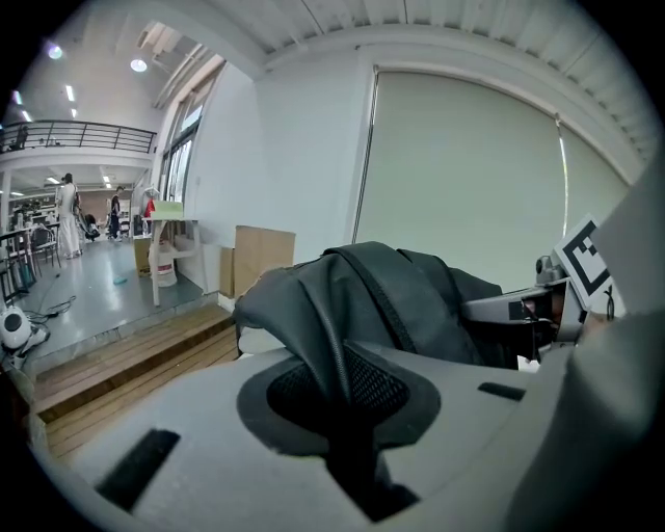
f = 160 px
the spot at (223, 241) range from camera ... 1377 millimeters
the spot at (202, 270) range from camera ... 1229 millimeters
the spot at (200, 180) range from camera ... 1441 millimeters
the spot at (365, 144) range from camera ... 936 millimeters
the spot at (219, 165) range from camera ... 1276 millimeters
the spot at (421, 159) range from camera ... 881 millimeters
